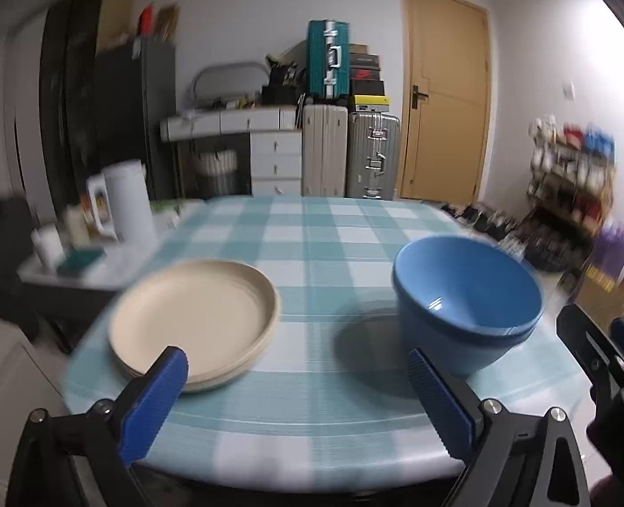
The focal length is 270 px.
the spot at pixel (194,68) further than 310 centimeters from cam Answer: nope
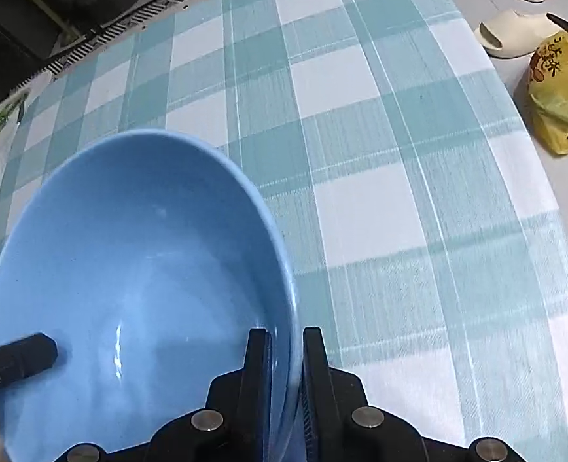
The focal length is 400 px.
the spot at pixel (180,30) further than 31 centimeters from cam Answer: yep
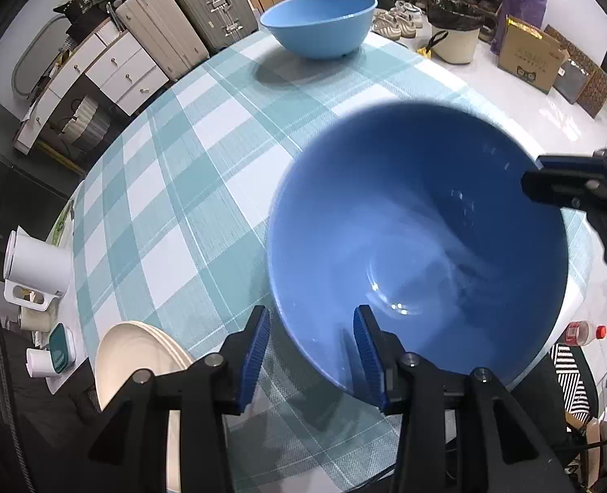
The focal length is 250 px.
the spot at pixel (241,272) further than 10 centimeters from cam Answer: yep
